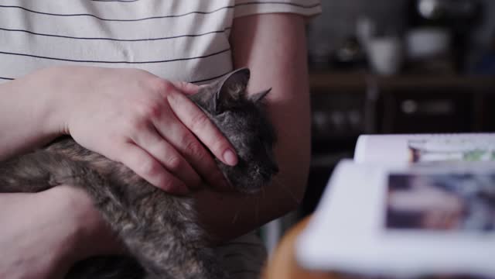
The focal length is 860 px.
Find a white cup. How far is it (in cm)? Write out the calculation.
Location: (385, 55)
Opposite edges: (381, 37), (390, 74)
Apparent size = sqrt((390 - 381)**2 + (74 - 37)**2) = 38 px
Real size ~ 10.0 cm
Distance = focal length * real size / apparent size = 860 * 10.0 / 38 = 226.3 cm
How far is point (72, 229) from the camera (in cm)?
80.7
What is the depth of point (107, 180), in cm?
86.7
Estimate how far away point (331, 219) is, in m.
0.565
